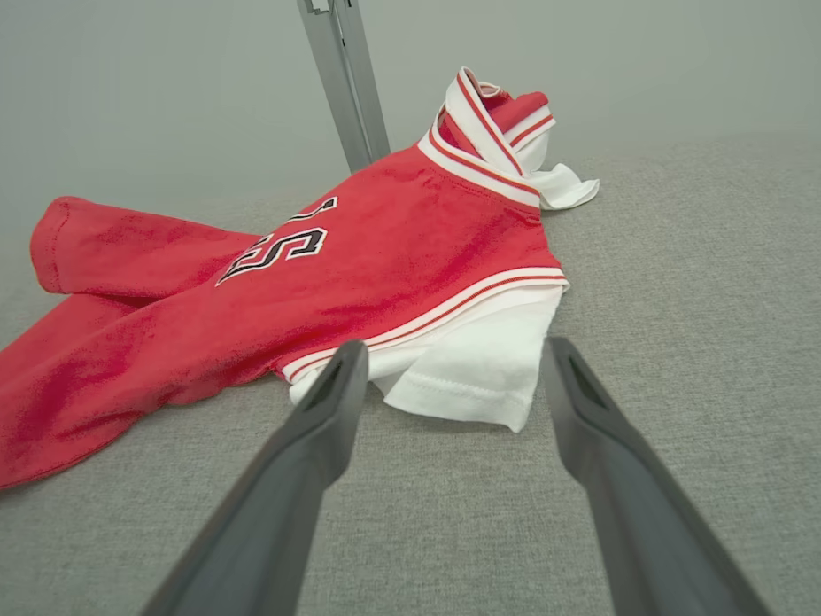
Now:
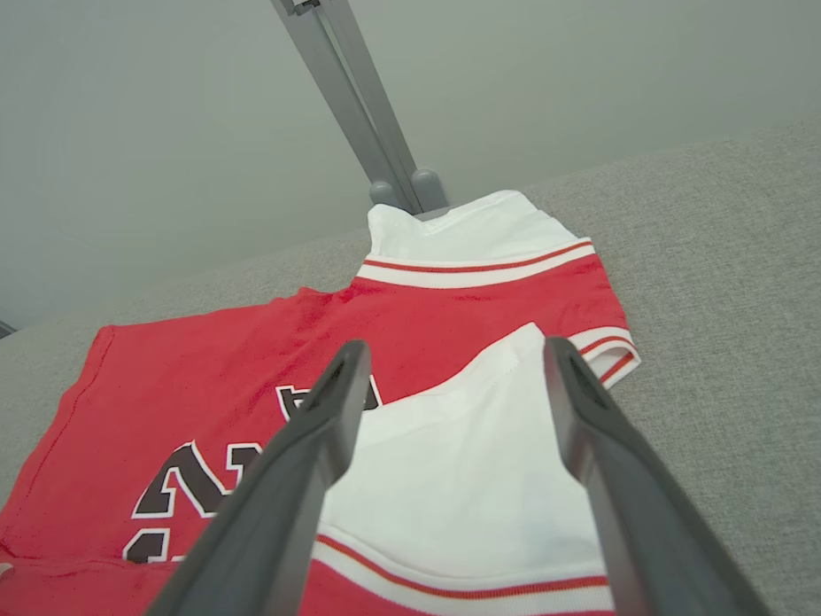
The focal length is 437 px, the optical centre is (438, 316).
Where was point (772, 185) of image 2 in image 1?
[665, 164]
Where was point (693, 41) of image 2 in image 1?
[625, 96]
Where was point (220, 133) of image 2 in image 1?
[222, 104]
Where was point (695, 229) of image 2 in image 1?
[609, 181]
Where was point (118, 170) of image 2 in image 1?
[114, 122]
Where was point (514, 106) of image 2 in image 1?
hidden
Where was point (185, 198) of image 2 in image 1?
[172, 161]
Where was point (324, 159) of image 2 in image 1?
[312, 144]
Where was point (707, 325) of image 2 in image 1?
[610, 228]
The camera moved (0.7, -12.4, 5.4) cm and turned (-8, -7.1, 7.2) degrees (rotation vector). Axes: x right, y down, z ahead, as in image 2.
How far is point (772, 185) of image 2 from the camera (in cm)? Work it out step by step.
Same point in image 1: (665, 164)
Lens distortion: small
Corrected for the turn = (665, 164) rotated by (8, 7.1, -7.2) degrees = (729, 40)
Shift in y = 40 - 185 = -145 px
Pixels from centre = 40 - 316 = -276 px
Depth = (focal length · move down - pixels from centre · move ahead) / shift = (437 · (-12.4) - (-276) · 5.4) / (-145) = (-5418.8 - (-1490.4)) / (-145) = -3928.4 / (-145) = 27.1 cm
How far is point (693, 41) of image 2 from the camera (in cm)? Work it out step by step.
Same point in image 1: (625, 96)
Lens distortion: too large to triangulate
Depth ≈ 48.2 cm
